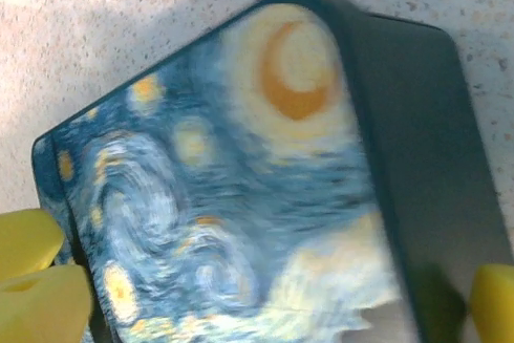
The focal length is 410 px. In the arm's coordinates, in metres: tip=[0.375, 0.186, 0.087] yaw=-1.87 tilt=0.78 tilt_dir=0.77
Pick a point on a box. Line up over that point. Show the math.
Box: pixel (250, 192)
Where the gripper would land: (279, 285)
Error right in the picture ~ -0.008 m
Error up in the picture ~ 0.020 m
Picture right, in the arm's axes = (cos(yaw), sin(yaw)) = (cos(-1.87), sin(-1.87)) = (-0.295, -0.956)
Picture up, in the arm's axes = (-sin(yaw), cos(yaw)) = (0.956, -0.295)
Move = error right * picture right + error up * picture up = -0.008 * (-0.295, -0.956) + 0.020 * (0.956, -0.295) = (0.021, 0.002) m
Goal = tip + move = (0.375, 0.186) + (0.021, 0.002) = (0.396, 0.188) m
Length of the move = sqrt(0.021**2 + 0.002**2) = 0.021 m
Lined up already (within 0.02 m)? 0.021 >= 0.02, so no
